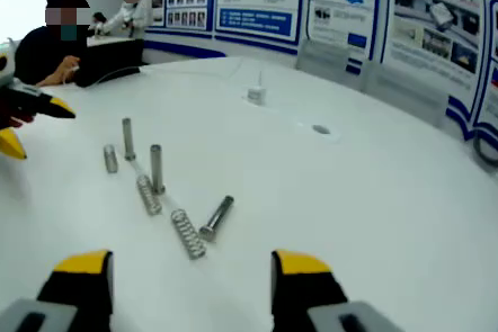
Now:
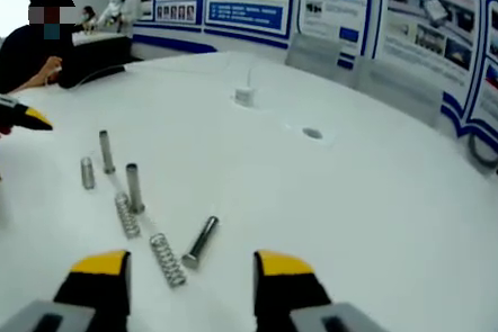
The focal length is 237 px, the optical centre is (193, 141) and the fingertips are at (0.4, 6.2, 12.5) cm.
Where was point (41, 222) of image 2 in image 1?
[63, 201]
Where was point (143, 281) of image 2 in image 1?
[162, 255]
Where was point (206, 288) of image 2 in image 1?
[222, 263]
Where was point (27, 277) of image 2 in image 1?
[43, 253]
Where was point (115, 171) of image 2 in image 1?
[135, 158]
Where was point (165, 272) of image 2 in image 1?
[185, 245]
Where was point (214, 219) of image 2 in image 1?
[229, 198]
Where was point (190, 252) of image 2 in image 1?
[209, 225]
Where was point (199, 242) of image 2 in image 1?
[217, 217]
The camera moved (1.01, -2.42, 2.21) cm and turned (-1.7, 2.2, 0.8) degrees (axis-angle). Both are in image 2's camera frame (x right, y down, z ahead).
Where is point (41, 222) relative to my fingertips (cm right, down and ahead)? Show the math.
Same point in image 1: (63, 201)
Lens distortion: too large to triangulate
Estimated depth ~ 20.9 cm
Right of the camera ~ -16.6 cm
Down from the camera ~ 8.8 cm
From the fingertips = (right, down, depth) - fingertips = (-16.6, 8.8, 20.9) - (0.4, 6.2, 12.5) = (-17.0, 2.6, 8.4) cm
Would closing now pinch that exact spot? no
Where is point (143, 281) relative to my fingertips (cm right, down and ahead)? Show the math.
Same point in image 1: (162, 255)
Lens distortion: too large to triangulate
Estimated depth ~ 17.1 cm
Right of the camera ~ -4.2 cm
Down from the camera ~ 11.8 cm
From the fingertips = (right, down, depth) - fingertips = (-4.2, 11.8, 17.1) - (0.4, 6.2, 12.5) = (-4.6, 5.6, 4.6) cm
Would closing now pinch that exact spot? no
